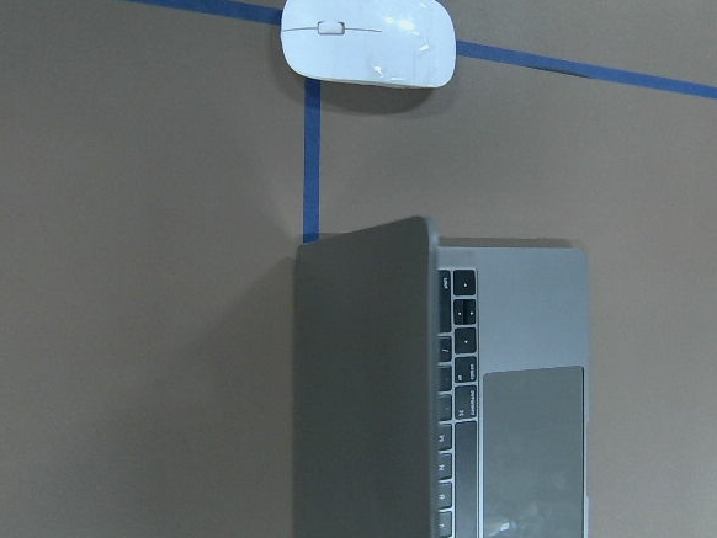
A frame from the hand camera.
So how far away from us is the surface at x=656, y=319 in this picture? No need to be exact. Answer in a sentence. It's roughly 17 in from the lens.
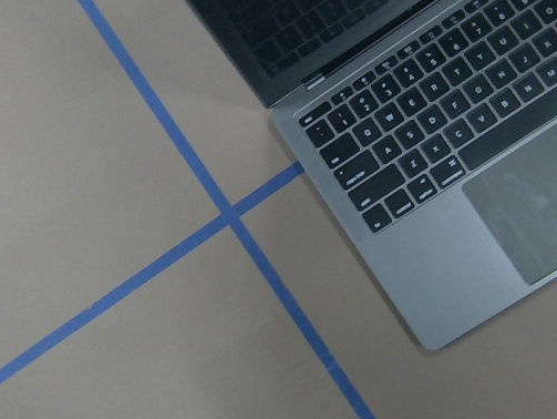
So how far away from us is the surface at x=154, y=152 in this picture? No need to be exact. Answer in a sentence. It's roughly 16 in from the lens.
